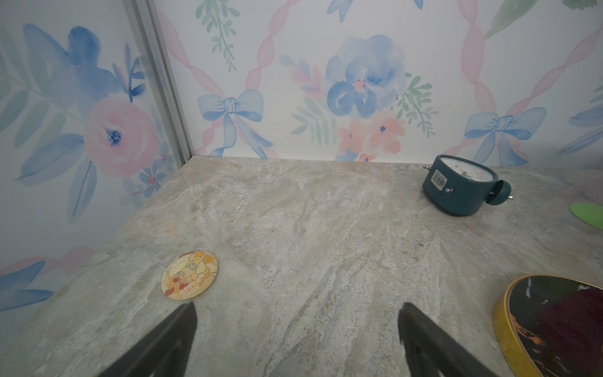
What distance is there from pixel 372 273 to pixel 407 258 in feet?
0.170

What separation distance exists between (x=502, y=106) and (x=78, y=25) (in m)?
0.717

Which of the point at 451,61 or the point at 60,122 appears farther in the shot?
the point at 451,61

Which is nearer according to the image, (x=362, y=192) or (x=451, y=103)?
(x=362, y=192)

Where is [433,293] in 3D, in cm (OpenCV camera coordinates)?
(14.4, 9.8, 22.1)

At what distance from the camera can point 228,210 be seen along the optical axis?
0.330 m

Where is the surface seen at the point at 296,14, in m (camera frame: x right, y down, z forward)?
(0.000, -0.293, 0.369)

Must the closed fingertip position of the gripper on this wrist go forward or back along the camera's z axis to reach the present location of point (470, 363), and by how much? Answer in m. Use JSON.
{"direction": "back", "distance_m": 0.033}

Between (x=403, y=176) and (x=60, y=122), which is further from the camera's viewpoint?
(x=403, y=176)

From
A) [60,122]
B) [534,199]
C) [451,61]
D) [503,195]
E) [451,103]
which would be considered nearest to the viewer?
[60,122]

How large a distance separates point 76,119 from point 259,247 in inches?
11.76

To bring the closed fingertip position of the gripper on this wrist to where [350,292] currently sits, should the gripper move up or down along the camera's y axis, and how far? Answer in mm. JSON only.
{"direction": "down", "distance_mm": 46}

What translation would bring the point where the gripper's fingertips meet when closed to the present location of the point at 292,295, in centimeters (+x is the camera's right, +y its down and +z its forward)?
(-0.4, 4.8, 12.6)

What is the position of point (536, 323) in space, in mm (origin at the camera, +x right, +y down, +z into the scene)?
(202, 101, 177)

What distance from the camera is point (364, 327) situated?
0.643 ft

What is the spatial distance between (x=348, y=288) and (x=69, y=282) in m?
0.302

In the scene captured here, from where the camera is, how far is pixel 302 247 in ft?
0.888

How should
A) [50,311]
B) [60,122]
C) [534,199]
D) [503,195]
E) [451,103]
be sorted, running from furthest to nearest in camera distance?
[451,103] > [534,199] > [503,195] > [60,122] > [50,311]

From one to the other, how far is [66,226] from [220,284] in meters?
0.235

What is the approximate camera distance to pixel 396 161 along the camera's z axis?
48.9 centimetres

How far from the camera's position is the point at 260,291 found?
22.3 centimetres

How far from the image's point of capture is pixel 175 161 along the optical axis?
494 millimetres

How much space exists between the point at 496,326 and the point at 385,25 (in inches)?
16.78

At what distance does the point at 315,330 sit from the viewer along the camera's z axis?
0.193 metres

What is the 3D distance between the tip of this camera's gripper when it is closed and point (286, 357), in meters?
0.114

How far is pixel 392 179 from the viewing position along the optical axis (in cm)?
40.0

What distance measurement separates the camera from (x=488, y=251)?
266mm
